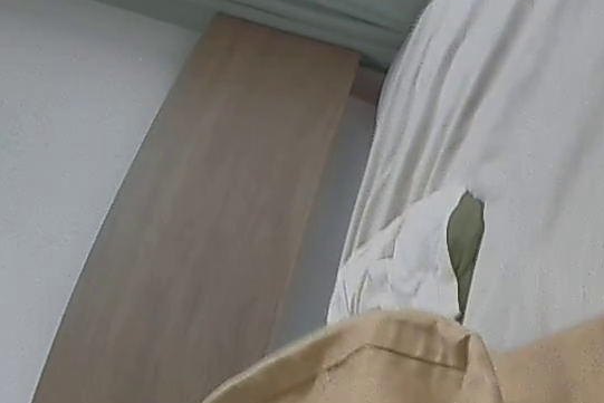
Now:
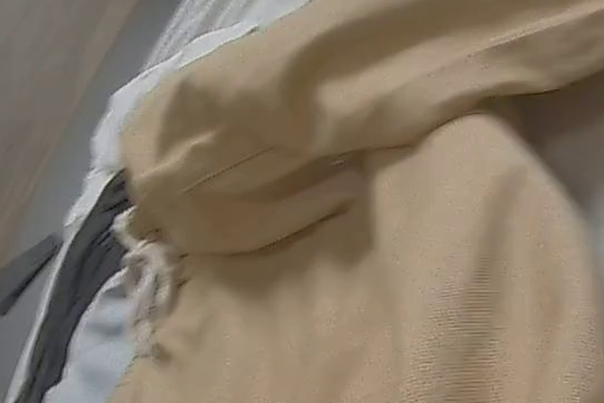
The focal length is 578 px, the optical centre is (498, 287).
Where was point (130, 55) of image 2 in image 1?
[332, 212]
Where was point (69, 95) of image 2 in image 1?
[285, 263]
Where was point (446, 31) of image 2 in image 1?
moved
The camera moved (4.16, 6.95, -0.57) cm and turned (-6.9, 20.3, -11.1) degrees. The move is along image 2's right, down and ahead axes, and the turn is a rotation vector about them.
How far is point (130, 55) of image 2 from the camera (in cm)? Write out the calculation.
In image 1: (332, 212)
Lens distortion: too large to triangulate
Depth by eye ≈ 105.4 cm
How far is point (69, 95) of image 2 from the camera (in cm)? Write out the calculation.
In image 1: (285, 263)
Lens distortion: too large to triangulate
Depth by eye ≈ 88.8 cm
